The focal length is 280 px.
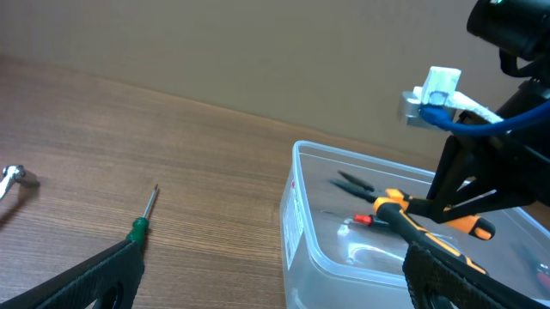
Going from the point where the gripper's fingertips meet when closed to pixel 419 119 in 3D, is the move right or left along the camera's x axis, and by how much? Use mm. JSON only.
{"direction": "right", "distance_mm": 120}

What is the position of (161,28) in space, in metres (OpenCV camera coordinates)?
(-0.215, -0.239, 0.522)

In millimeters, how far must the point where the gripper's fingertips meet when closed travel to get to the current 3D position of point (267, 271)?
211

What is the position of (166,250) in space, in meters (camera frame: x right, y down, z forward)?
(-0.108, 0.094, 0.275)

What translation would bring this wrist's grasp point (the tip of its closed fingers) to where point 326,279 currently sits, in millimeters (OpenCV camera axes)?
(37, 55, 104)

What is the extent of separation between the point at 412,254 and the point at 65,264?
0.895 ft

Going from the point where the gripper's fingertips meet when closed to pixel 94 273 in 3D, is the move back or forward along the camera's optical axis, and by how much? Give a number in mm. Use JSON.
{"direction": "back", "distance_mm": 24}

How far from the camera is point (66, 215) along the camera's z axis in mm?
275

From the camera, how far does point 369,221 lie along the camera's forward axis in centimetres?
38.0

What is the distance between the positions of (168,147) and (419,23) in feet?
1.69

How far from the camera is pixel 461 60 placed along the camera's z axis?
1.879 ft

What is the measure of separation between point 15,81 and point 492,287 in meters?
0.63

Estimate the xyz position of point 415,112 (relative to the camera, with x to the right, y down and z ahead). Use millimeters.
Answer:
(114, -35, 226)

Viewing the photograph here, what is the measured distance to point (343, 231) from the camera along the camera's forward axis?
37.2 cm

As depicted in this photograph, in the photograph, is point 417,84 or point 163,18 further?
point 417,84

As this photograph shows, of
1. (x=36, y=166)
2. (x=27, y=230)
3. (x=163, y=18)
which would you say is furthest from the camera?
(x=163, y=18)

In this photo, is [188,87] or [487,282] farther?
[188,87]

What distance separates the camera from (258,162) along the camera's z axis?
0.46 m

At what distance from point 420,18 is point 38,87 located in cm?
69.1

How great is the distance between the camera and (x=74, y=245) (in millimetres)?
252

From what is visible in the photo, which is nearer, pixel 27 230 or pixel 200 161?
pixel 27 230

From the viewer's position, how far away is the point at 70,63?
546 mm

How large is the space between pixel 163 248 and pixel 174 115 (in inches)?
11.75

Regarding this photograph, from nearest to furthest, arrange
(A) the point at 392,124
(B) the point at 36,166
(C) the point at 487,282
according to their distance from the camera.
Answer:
(C) the point at 487,282
(B) the point at 36,166
(A) the point at 392,124

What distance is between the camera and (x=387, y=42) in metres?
0.55

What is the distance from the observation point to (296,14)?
518 mm

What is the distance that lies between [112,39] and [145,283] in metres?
0.48
